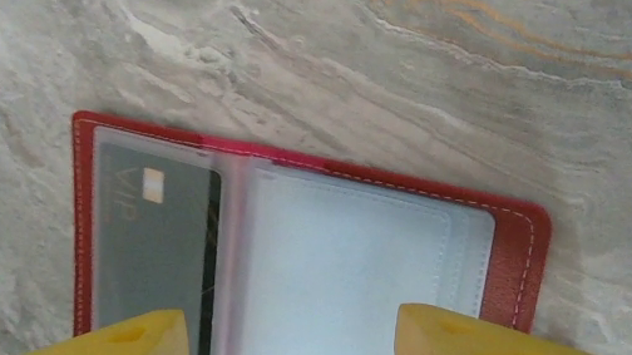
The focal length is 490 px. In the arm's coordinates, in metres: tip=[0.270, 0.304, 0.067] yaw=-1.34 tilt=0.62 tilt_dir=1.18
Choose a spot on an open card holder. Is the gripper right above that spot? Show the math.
Open card holder: pixel (517, 251)
Going straight down, the gripper lands at: (380, 255)
Error right in the picture ≈ 0.034 m
Error up in the picture ≈ 0.005 m
Picture right, in the arm's axes = (cos(yaw), sin(yaw)) = (cos(-1.34), sin(-1.34)) = (0.229, -0.973)
Picture up, in the arm's axes = (-sin(yaw), cos(yaw)) = (0.973, 0.229)
Move = error right · picture right + error up · picture up = 0.034 · (0.229, -0.973) + 0.005 · (0.973, 0.229) = (0.013, -0.032) m
New position = tip + move = (0.270, 0.304) + (0.013, -0.032) = (0.283, 0.272) m
Length of the move = √(0.013² + (-0.032)²) = 0.035 m
Lined up (within 0.02 m)? 0.035 ≥ 0.02, so no
